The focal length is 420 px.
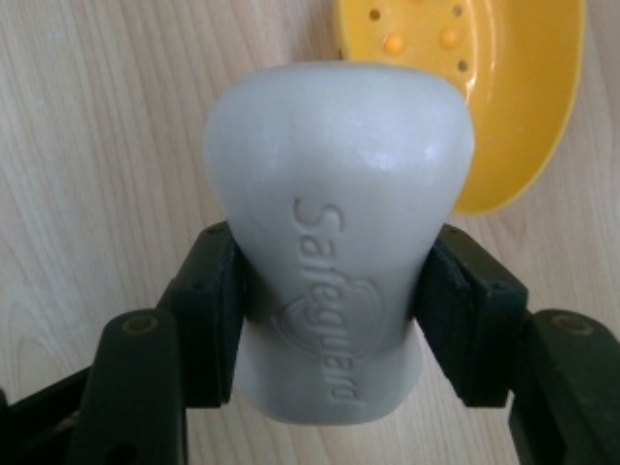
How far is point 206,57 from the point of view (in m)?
0.175

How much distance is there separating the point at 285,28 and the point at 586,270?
0.575ft

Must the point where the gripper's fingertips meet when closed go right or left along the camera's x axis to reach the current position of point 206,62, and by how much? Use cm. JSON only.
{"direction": "left", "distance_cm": 4.9}

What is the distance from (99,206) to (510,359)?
164mm

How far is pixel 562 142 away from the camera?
7.62 inches

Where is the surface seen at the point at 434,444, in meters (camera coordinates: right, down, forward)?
(0.059, 0.100, 0.199)

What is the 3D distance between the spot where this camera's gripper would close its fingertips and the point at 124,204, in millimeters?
107

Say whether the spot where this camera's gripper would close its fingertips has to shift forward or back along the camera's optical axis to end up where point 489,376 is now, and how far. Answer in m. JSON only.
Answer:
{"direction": "back", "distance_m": 0.039}

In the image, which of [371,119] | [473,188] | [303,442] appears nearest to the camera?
[371,119]

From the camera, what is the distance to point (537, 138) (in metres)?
0.141

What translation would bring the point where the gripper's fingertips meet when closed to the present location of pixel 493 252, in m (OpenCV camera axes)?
(0.078, 0.003, 0.082)

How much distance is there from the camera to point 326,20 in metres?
0.179

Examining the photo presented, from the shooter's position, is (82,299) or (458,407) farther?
(458,407)

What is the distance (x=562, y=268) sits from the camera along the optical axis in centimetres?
19.8

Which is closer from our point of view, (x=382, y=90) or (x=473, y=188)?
(x=382, y=90)

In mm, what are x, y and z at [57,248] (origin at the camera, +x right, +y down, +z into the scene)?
(-108, 7, 175)

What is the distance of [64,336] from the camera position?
7.02 inches

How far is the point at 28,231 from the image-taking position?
17.3 cm

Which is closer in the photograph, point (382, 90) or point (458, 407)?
point (382, 90)

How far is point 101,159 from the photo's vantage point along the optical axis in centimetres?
17.4

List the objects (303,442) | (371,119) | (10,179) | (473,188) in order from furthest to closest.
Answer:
1. (303,442)
2. (10,179)
3. (473,188)
4. (371,119)

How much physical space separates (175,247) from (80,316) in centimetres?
5.1

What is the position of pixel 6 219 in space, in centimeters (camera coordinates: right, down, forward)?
(-12.8, -0.5, 17.2)

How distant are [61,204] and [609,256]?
0.812 ft

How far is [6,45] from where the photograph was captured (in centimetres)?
16.7

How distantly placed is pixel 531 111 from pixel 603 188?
80mm

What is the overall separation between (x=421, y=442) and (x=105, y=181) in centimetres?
18.5
